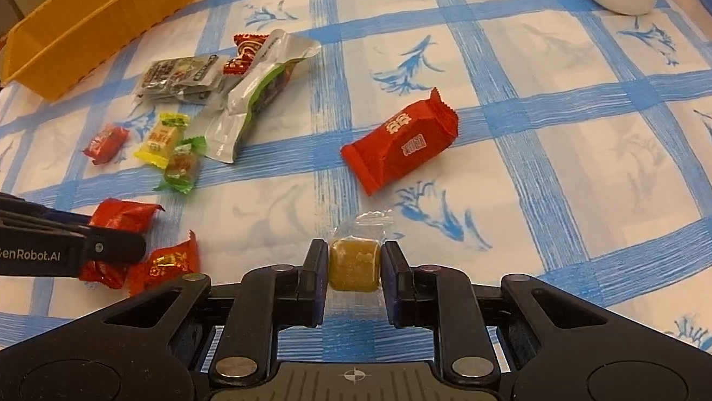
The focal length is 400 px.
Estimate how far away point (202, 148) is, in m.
0.255
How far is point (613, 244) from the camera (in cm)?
17.8
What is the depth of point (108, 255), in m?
0.165
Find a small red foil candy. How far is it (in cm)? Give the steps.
Pixel: (422, 129)
Opposite edges: (355, 173), (453, 110)
Size in the image = √((453 − 355)² + (173 − 110)²) = 117 px
Real size ≈ 6.4 cm
Depth = focal length × real size / size in the image = 400 × 6.4 / 117 = 21.9 cm
